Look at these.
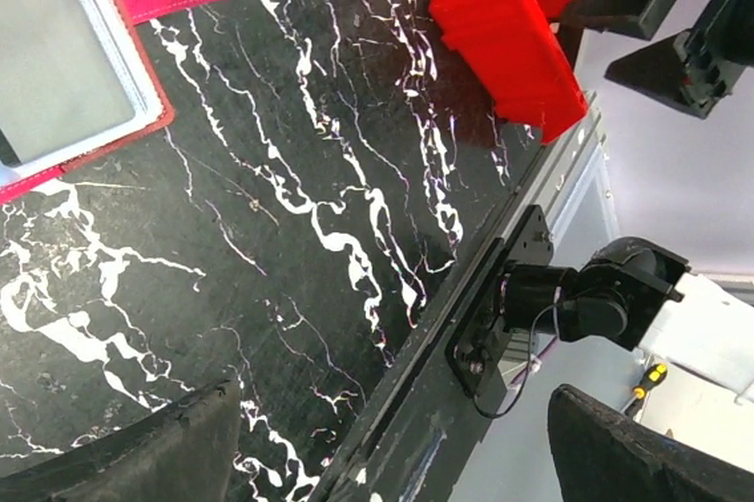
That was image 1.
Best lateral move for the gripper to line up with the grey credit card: left.
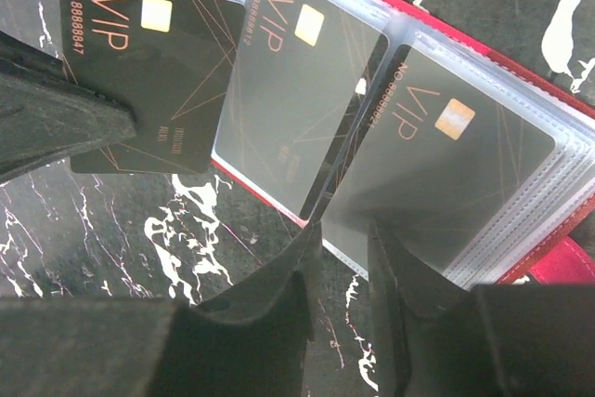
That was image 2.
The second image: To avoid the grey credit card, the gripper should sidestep left.
